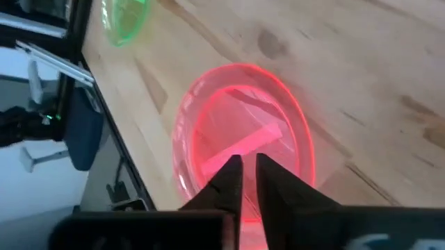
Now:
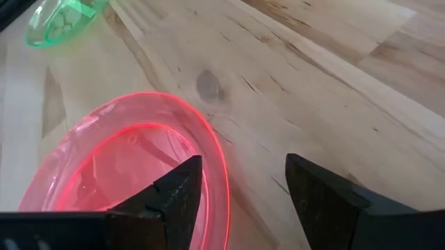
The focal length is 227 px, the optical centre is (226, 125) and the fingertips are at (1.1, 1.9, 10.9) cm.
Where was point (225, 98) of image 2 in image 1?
[286, 52]
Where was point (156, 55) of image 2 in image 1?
[215, 26]
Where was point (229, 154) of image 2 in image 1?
[301, 97]
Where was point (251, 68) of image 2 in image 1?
[302, 18]
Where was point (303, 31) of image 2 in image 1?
out of view
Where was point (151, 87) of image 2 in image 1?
[222, 56]
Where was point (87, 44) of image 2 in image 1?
[155, 30]
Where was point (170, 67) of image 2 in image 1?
[231, 34]
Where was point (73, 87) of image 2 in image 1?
[163, 72]
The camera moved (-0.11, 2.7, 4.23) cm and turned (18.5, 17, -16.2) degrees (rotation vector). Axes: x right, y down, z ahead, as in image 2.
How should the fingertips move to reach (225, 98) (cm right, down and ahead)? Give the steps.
In image 1: (286, 52)
Lens distortion: small
Without the rotation = (286, 52) rotated by (-18.5, -17, 16.2) degrees = (223, 137)
Disparity in y = 137 - 98 = 39 px
Pixels from centre = 137 - 125 = 12 px
Depth = (focal length * move down - pixels from centre * move ahead) / disparity = (227 * 2.7 - 12 * 4.23) / 39 = (612.9 - 50.76) / 39 = 562.14 / 39 = 14.4 cm
Right of the camera = (x - centre x) * depth / focal length = (225 - 226) * 14.4 / 227 = -0.1 cm
Down from the camera = (y - centre y) * depth / focal length = (98 - 125) * 14.4 / 227 = -1.7 cm
Offset = (right, down, depth) - fingertips = (-0.1, -1.7, 14.4) - (1.1, 1.9, 10.9) = (-1.2, -3.6, 3.5) cm
Between the fingers? no
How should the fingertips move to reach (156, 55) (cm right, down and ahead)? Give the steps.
In image 1: (215, 26)
Lens distortion: small
Without the rotation = (215, 26) rotated by (-18.5, -17, 16.2) degrees = (166, 94)
Disparity in y = 94 - 55 = 39 px
Pixels from centre = 94 - 125 = -31 px
Depth = (focal length * move down - pixels from centre * move ahead) / disparity = (227 * 2.7 - (-31) * 4.23) / 39 = (612.9 - (-131.13)) / 39 = 744.03 / 39 = 19.1 cm
Right of the camera = (x - centre x) * depth / focal length = (156 - 226) * 19.1 / 227 = -5.9 cm
Down from the camera = (y - centre y) * depth / focal length = (55 - 125) * 19.1 / 227 = -5.9 cm
Offset = (right, down, depth) - fingertips = (-5.9, -5.9, 19.1) - (1.1, 1.9, 10.9) = (-7.0, -7.8, 8.2) cm
Between the fingers? no
